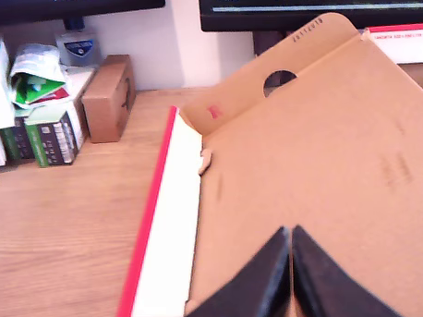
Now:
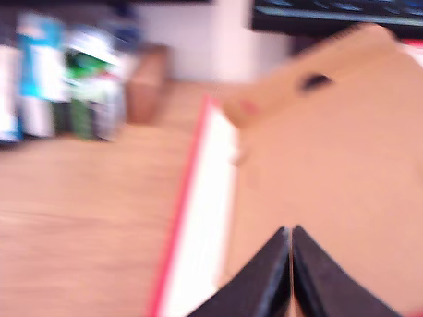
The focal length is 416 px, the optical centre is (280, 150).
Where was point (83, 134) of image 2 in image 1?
[40, 160]
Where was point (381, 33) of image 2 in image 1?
[338, 20]
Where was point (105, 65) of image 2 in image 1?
[57, 84]
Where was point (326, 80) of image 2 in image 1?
[287, 76]
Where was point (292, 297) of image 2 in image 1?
on the gripper
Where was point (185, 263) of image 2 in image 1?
[144, 294]
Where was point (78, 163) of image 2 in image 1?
[38, 191]
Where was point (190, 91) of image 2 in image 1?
[154, 99]
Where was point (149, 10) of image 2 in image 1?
[100, 21]
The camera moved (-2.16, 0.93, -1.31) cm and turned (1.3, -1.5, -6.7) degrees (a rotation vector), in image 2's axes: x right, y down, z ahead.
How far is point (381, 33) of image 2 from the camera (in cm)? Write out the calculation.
In image 1: (338, 20)
Lens distortion: small
Corrected for the turn = (338, 20) rotated by (-1.3, 1.5, 6.7) degrees = (363, 38)
Parallax in x = 363 − 381 = -18 px
Pixels from centre = 363 − 280 = 83 px
Depth = (focal length × move right − pixels from centre × move ahead) / parallax = (416 × (-2.16) − 83 × (-1.31)) / (-18) = (-898.56 − (-108.73)) / (-18) = -789.83 / (-18) = 43.9 cm
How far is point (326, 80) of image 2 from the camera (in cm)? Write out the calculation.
In image 1: (287, 76)
Lens distortion: small
Corrected for the turn = (287, 76) rotated by (-1.3, 1.5, 6.7) degrees = (306, 88)
Parallax in x = 306 − 326 = -20 px
Pixels from centre = 306 − 280 = 26 px
Depth = (focal length × move right − pixels from centre × move ahead) / parallax = (416 × (-2.16) − 26 × (-1.31)) / (-20) = (-898.56 − (-34.06)) / (-20) = -864.5 / (-20) = 43.2 cm
